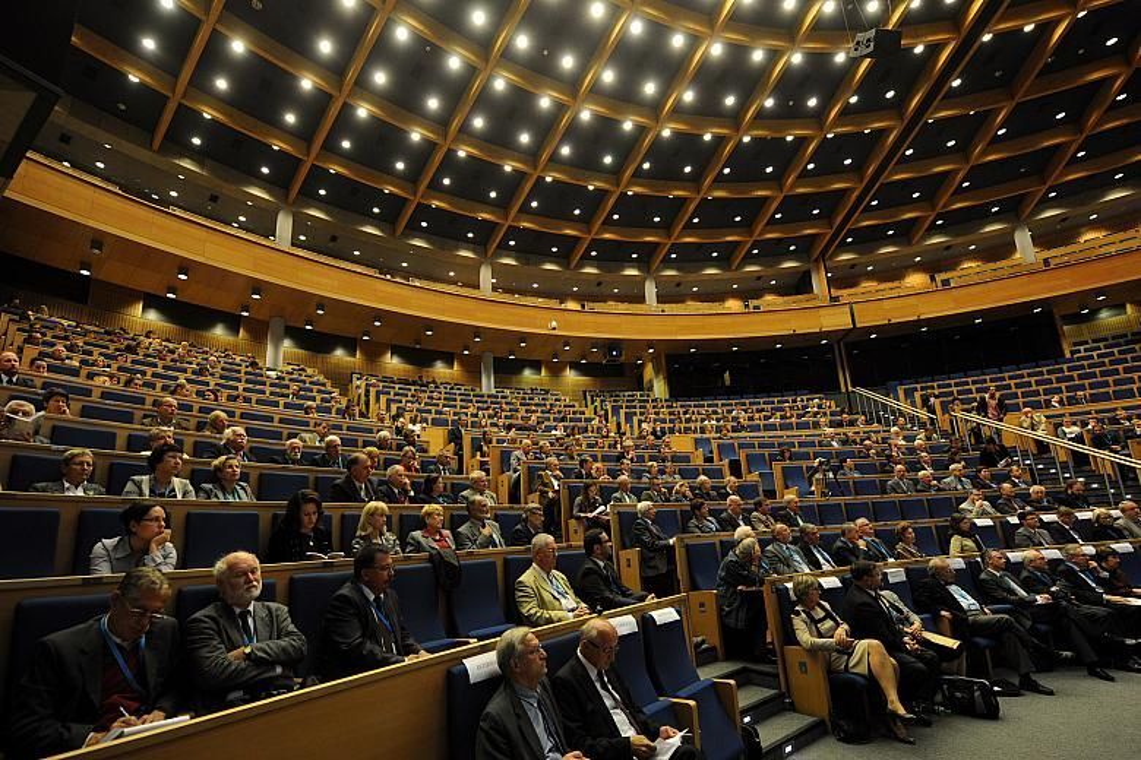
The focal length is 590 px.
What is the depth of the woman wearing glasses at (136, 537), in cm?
221.9
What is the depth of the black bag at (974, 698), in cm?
315.4
